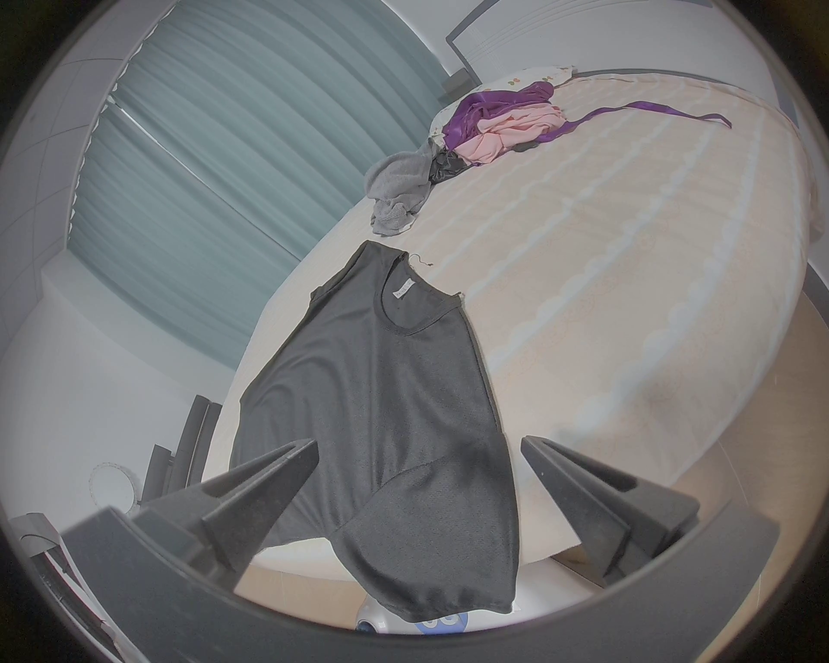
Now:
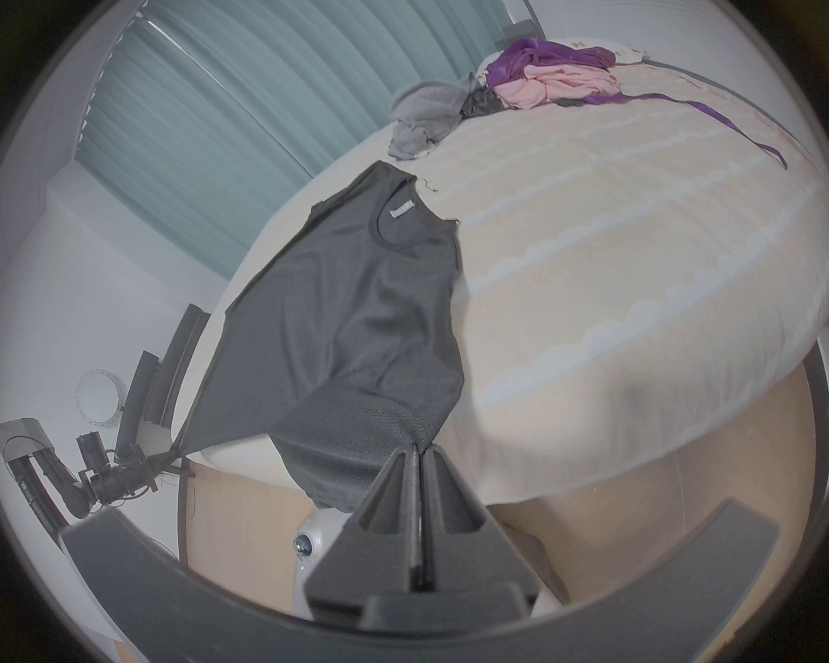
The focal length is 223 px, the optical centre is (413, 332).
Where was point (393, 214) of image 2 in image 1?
[396, 294]
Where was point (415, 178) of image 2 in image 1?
[406, 254]
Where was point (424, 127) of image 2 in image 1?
[402, 202]
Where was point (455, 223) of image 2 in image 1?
[459, 296]
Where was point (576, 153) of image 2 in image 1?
[549, 199]
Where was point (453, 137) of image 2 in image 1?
[429, 205]
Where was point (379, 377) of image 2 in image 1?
[431, 465]
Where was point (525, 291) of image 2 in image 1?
[546, 352]
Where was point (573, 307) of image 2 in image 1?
[594, 357]
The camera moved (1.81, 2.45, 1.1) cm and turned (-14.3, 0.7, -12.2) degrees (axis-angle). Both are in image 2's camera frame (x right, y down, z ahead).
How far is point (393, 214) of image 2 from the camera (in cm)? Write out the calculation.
Match in image 1: (396, 294)
Lens distortion: too large to triangulate
Depth by eye ≈ 26.6 cm
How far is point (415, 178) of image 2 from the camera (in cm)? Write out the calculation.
Match in image 1: (406, 254)
Lens distortion: too large to triangulate
Depth by eye ≈ 29.6 cm
